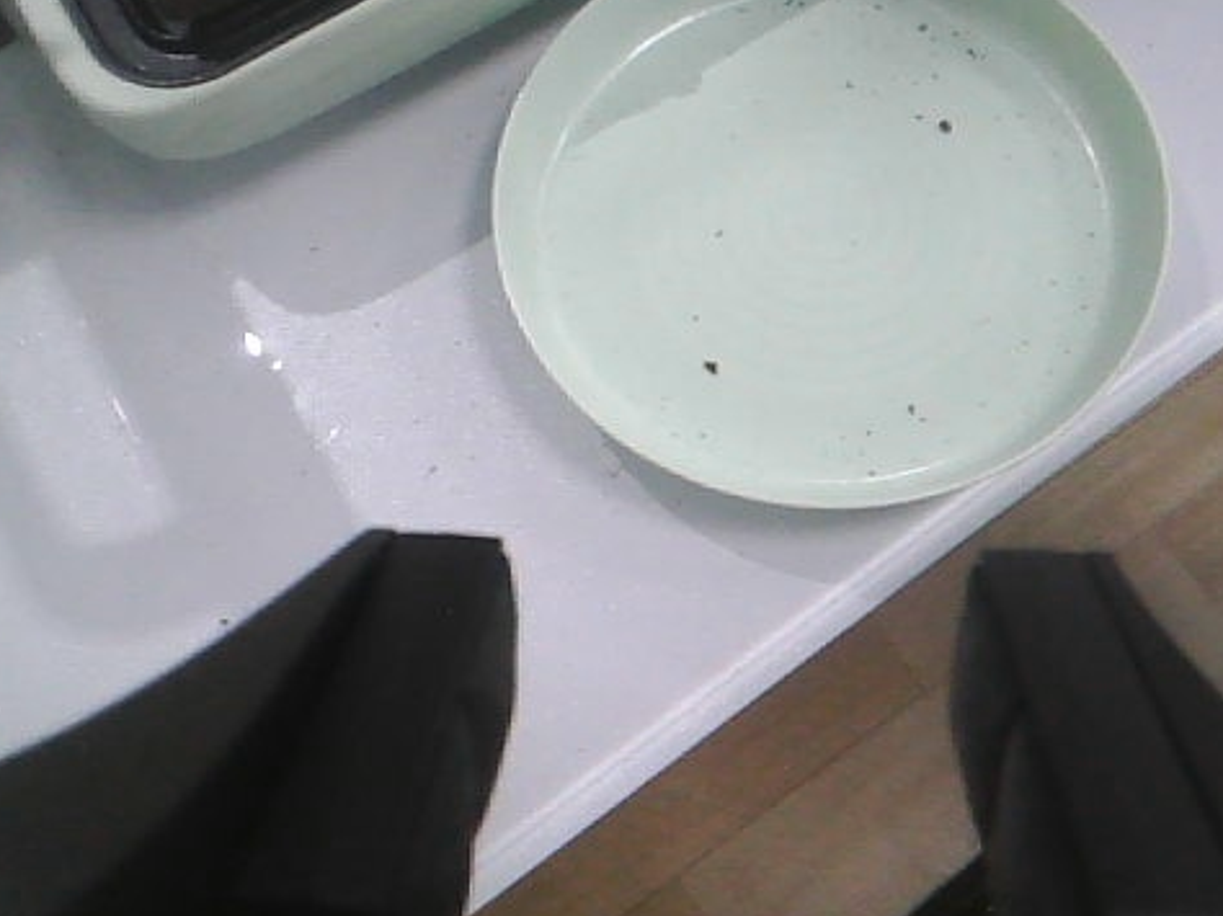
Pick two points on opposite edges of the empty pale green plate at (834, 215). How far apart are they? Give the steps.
Physical size: about 18.4 cm
Opposite edges: (494, 214), (1167, 214)
Size in the image = 1167 - 494 = 673 px
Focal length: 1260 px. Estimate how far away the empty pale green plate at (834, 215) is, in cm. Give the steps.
Depth = focal length * physical size / size in the image = 1260 * 18.4 / 673 = 34.4 cm
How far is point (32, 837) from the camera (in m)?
0.067
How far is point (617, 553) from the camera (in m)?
0.329
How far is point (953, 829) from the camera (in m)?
1.000
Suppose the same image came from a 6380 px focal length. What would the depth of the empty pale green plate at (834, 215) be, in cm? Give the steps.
Depth = focal length * physical size / size in the image = 6380 * 18.4 / 673 = 174.4 cm
